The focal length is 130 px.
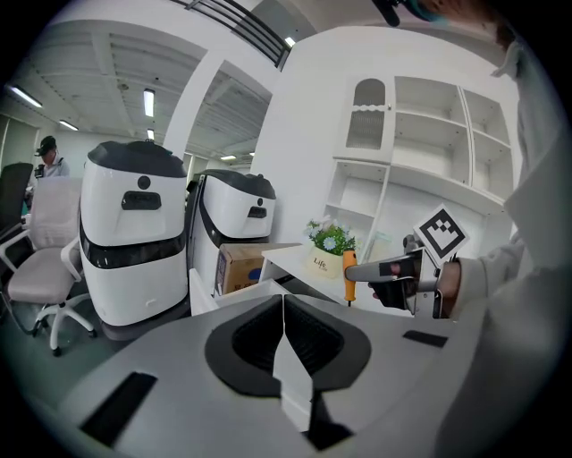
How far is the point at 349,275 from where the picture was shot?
8.19 inches

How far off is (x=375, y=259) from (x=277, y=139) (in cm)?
139.6

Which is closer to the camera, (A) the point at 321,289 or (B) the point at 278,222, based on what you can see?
(A) the point at 321,289

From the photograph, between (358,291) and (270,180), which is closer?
(358,291)

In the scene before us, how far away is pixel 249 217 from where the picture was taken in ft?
2.757

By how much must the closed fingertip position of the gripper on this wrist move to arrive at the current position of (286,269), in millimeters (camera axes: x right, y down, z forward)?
(0, 73, 309)

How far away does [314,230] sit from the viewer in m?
0.429

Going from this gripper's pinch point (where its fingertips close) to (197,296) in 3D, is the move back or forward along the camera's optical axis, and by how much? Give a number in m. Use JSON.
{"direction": "forward", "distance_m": 0.143}

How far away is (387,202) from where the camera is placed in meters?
0.696

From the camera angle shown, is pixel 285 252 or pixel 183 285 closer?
pixel 285 252

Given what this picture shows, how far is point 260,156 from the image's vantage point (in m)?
1.427

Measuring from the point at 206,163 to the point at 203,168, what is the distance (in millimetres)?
283

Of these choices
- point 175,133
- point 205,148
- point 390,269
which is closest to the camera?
point 390,269

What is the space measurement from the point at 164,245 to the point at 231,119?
3.244 metres

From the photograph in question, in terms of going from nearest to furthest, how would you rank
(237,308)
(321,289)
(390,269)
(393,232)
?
(237,308), (390,269), (321,289), (393,232)

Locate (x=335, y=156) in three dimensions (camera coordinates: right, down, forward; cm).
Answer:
(27.7, -39.7, 64.5)

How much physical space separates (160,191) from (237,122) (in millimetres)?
3134

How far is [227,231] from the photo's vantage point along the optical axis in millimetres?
760

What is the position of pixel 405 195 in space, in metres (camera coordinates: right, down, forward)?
(0.717, -0.205, 0.626)

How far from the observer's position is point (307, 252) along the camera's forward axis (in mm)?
589

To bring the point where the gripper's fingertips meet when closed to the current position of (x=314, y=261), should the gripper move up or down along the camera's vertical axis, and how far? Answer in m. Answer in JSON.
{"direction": "down", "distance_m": 0.049}

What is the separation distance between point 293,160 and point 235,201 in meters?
0.698

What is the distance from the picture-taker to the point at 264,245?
765mm

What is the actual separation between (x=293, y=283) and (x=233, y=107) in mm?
3093

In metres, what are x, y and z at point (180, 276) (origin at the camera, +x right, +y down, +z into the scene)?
(-0.608, 0.277, 0.661)

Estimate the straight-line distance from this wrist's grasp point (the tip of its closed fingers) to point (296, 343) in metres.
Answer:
0.043

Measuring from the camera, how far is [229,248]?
599 mm
